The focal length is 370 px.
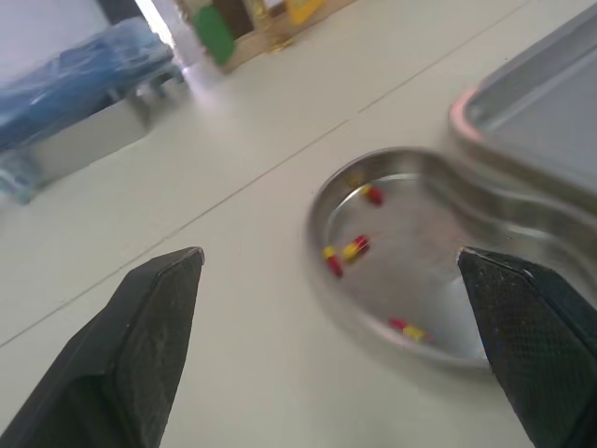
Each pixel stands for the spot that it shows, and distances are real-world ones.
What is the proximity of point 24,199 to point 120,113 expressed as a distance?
18.2 cm

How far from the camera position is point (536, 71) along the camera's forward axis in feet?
1.00

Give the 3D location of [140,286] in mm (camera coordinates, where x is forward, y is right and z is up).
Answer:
(70, -31, -12)

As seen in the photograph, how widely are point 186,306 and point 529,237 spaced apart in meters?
0.19

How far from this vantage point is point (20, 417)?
0.05 m

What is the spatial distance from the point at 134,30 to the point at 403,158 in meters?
0.49

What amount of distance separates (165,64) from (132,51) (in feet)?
0.16

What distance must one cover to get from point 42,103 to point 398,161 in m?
0.47

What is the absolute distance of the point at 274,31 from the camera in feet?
1.84

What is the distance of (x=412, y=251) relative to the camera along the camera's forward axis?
22.9 cm

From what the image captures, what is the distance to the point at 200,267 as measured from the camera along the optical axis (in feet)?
0.32

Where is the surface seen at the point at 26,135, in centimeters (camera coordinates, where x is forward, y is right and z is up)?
(46.8, -35.7, 11.5)

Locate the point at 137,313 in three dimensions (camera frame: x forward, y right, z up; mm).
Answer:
(63, -28, -15)

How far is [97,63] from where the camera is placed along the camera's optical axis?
0.51 m

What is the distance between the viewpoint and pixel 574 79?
288mm

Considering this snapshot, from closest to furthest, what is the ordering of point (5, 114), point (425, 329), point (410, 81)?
point (425, 329)
point (410, 81)
point (5, 114)

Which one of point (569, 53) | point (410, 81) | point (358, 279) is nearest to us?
point (358, 279)

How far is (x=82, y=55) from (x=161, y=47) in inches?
4.74

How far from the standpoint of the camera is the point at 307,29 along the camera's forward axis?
623mm

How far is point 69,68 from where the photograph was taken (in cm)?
50.6

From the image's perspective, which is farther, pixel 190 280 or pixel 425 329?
pixel 425 329

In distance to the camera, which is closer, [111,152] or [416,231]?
[416,231]

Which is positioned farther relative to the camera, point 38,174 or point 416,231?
point 38,174
